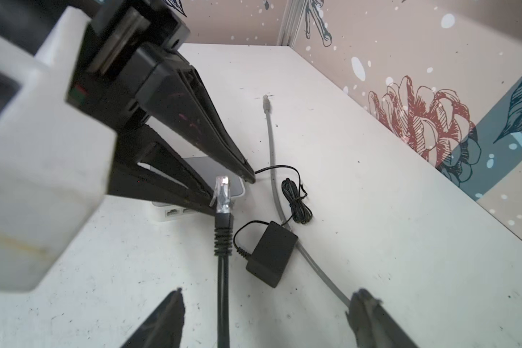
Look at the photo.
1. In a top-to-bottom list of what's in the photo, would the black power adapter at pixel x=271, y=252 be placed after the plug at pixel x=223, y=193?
yes
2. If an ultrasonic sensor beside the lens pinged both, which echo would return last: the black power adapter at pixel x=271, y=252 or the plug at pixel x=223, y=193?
the black power adapter
